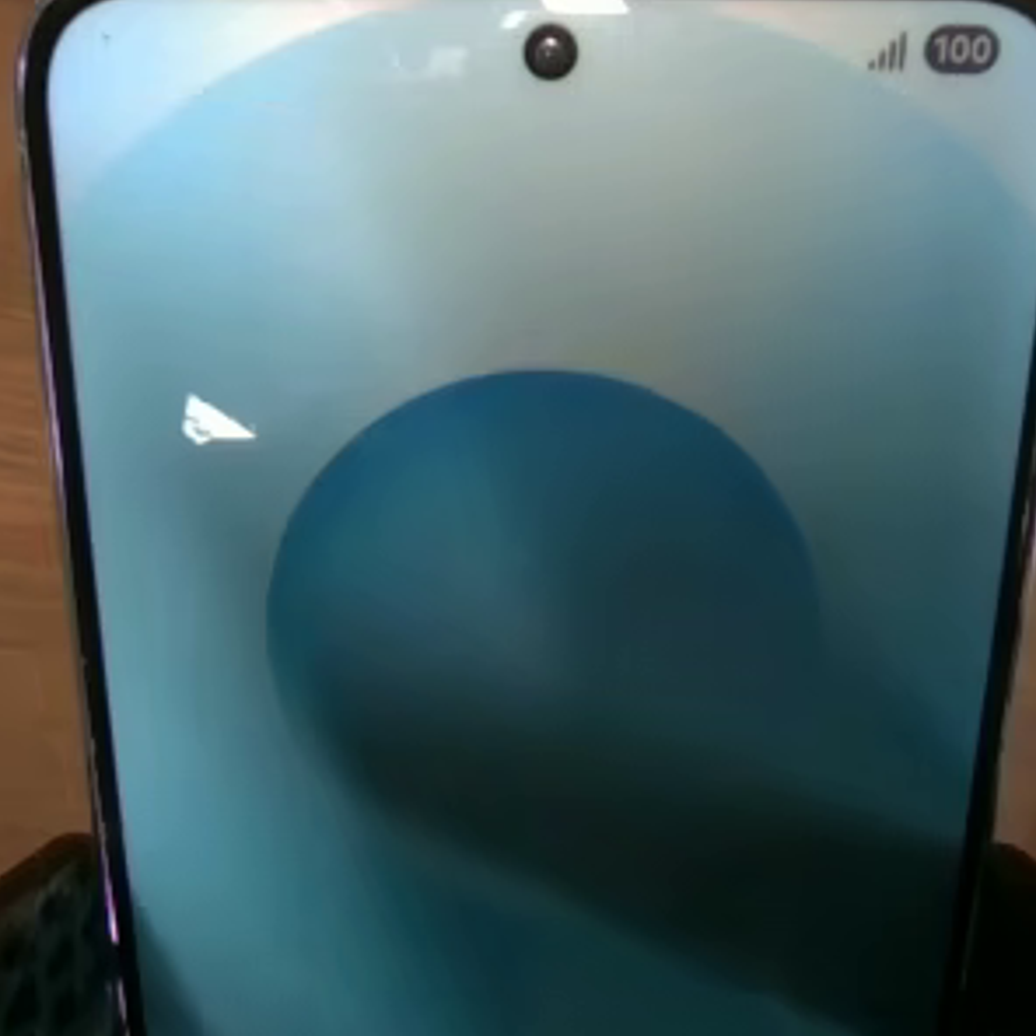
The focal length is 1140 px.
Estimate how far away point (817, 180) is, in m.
0.074
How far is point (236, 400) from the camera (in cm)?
7.9
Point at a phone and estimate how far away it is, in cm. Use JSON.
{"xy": [558, 243], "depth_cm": 7.6}
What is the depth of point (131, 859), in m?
0.090
